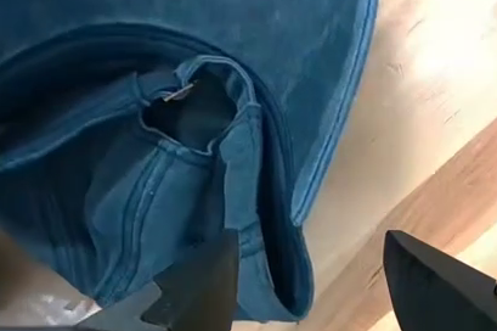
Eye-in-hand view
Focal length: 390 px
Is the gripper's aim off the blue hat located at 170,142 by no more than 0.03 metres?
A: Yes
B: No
B
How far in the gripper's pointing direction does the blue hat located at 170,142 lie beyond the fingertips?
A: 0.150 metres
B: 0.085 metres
B
